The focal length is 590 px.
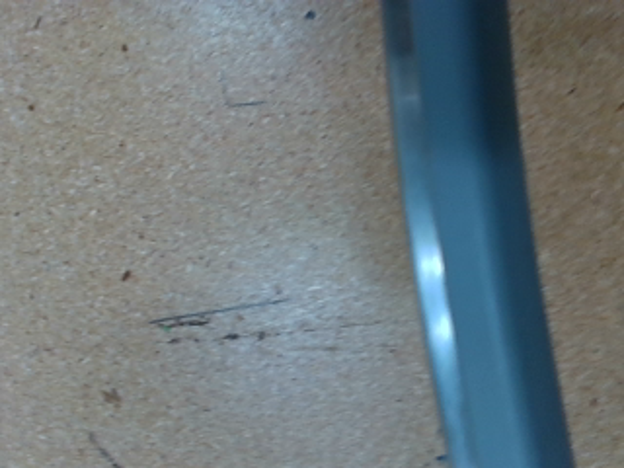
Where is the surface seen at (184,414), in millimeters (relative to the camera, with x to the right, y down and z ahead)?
(-59, 79, 257)

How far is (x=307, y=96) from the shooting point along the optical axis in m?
0.25

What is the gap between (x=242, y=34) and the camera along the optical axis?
0.814ft

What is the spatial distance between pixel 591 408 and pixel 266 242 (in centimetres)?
15.4

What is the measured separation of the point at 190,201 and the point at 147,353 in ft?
0.22

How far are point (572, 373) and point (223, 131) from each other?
0.587 feet

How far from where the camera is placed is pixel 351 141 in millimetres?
250

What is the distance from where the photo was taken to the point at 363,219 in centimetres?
25.1

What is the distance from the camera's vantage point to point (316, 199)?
0.825 ft

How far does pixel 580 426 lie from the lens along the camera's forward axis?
25.4 cm

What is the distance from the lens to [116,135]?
25.1cm

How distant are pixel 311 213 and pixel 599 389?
14.2cm

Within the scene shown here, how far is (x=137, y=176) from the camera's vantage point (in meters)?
0.25

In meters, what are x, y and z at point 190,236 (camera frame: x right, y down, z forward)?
(-0.056, 0.002, 0.253)

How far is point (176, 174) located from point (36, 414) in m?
0.12

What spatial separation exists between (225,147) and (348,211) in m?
0.06

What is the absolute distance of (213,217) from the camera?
253 mm

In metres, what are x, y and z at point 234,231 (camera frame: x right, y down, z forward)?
(-0.037, 0.000, 0.253)
